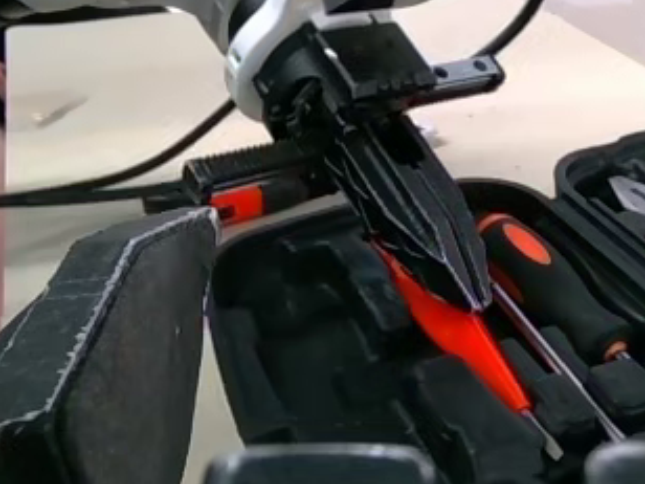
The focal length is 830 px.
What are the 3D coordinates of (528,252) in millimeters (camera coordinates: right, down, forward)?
(75, 4, 297)

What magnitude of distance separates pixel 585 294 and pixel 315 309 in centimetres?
9.6

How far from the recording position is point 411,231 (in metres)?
0.267

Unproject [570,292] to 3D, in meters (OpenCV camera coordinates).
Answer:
(0.086, 0.018, 0.281)

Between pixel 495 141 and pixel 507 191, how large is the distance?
0.113 metres

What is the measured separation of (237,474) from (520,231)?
264 mm

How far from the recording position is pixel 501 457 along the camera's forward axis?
0.745 ft

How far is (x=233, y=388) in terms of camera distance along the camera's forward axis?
0.833 feet

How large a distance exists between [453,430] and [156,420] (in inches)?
6.67

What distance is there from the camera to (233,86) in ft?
0.983

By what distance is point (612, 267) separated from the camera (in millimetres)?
289

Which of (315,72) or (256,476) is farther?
(315,72)

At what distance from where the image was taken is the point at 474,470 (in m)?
0.226

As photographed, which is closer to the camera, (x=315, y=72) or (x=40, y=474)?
(x=40, y=474)

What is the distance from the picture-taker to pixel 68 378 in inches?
2.52

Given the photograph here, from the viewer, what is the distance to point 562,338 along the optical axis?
270 millimetres

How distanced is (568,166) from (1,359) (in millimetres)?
318

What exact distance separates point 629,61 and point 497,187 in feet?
0.836

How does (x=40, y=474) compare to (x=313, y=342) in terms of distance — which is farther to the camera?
(x=313, y=342)

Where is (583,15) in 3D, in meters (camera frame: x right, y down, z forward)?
(0.202, -0.176, 0.621)

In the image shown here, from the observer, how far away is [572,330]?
0.269m
